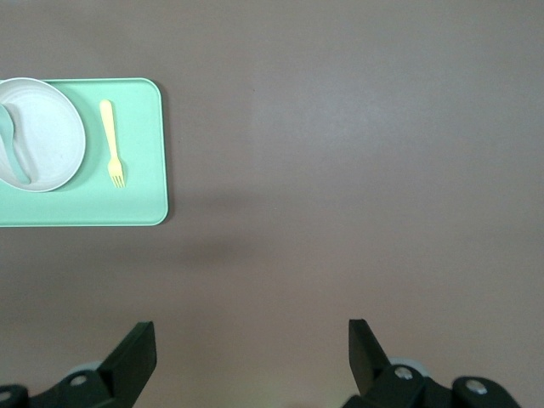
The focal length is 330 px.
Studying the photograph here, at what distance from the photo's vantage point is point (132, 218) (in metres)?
0.618

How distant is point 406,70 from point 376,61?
0.182 ft

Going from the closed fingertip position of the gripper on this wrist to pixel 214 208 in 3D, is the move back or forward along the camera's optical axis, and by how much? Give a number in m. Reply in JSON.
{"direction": "forward", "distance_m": 0.452}

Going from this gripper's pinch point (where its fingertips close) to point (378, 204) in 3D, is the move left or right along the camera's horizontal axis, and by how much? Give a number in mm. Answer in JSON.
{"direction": "right", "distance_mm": 204}

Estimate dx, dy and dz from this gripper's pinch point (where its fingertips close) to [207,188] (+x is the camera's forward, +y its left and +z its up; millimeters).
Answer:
(446, 112, 91)

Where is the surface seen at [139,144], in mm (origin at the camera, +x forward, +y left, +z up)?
(597, 245, 112)

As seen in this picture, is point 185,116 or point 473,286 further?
point 473,286

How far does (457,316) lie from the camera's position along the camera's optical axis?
64.0cm

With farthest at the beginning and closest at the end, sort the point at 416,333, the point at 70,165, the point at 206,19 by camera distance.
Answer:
1. the point at 416,333
2. the point at 70,165
3. the point at 206,19

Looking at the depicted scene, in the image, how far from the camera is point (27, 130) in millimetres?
593

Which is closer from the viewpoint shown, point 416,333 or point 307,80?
point 307,80

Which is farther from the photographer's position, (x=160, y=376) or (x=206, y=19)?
(x=160, y=376)

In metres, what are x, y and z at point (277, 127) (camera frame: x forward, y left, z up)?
(0.589, -0.006, 0.140)

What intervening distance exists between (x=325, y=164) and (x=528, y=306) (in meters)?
0.485

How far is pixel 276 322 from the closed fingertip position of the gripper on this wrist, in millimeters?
517

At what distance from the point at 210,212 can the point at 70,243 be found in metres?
0.283

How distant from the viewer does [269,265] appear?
0.632 m

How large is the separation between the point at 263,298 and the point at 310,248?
0.446ft

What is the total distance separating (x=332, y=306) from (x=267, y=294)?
13.0cm

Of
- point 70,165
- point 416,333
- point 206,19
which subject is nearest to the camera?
point 206,19

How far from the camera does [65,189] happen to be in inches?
24.10

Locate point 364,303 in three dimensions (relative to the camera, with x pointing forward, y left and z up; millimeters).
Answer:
(641, -176, -192)

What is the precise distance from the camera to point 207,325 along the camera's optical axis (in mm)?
655

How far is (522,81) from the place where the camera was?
0.565m

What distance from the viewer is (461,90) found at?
57.1cm

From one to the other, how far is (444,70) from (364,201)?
265 millimetres

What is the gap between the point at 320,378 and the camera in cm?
67.0
